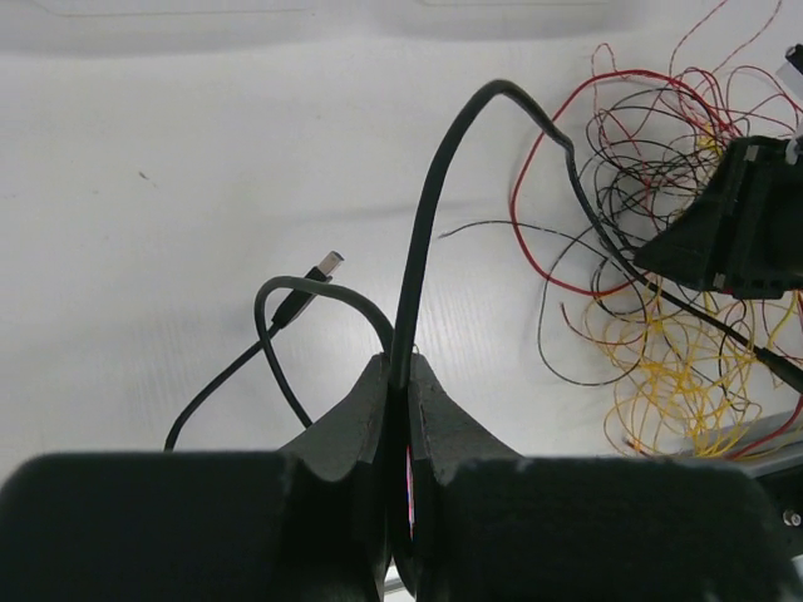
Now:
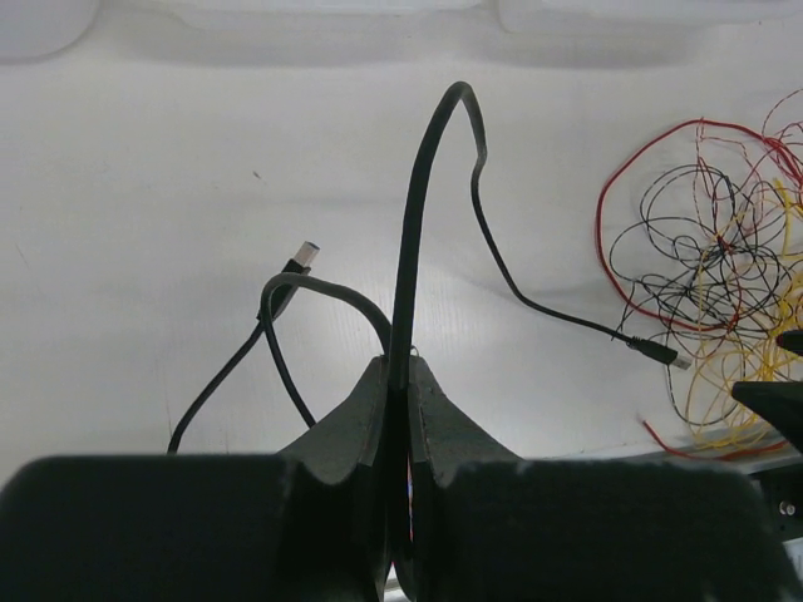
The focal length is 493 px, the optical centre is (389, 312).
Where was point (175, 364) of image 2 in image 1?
[53, 399]
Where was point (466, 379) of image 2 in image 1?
hidden
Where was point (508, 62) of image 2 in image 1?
[428, 36]
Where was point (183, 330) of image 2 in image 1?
[63, 359]
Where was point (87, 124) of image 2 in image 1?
out of view
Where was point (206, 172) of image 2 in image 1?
[83, 176]
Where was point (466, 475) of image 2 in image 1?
on the gripper
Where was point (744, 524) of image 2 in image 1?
on the gripper
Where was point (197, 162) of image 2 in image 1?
[72, 165]
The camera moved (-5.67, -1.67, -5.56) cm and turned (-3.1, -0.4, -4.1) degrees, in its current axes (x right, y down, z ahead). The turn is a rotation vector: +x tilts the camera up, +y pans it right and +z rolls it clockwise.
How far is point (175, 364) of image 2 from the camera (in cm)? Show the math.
Same point in image 1: (53, 399)
Lens distortion: small
With the camera's turn undone = (53, 399) rotated by (3.1, 0.4, 4.1) degrees = (56, 348)
Parallax in x = 56 - 175 = -119 px
Pixels from centre = 56 - 389 = -333 px
Depth = (focal length * move right - pixels from centre * move ahead) / parallax = (493 * (-5.67) - (-333) * (-5.56)) / (-119) = (-2795.31 - 1851.48) / (-119) = -4646.79 / (-119) = 39.0 cm
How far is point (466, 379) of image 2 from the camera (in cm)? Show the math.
Same point in image 1: hidden, so can't triangulate
Estimated depth: about 43.5 cm
